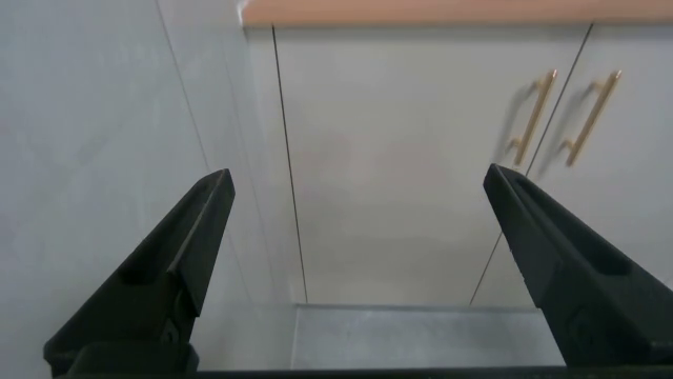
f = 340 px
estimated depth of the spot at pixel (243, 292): 45 centimeters.
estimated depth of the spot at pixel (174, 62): 24 centimeters.
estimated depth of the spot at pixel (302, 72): 45 centimeters.
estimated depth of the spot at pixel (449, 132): 52 centimeters.
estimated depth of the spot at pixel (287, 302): 76 centimeters.
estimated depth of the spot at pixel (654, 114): 49 centimeters.
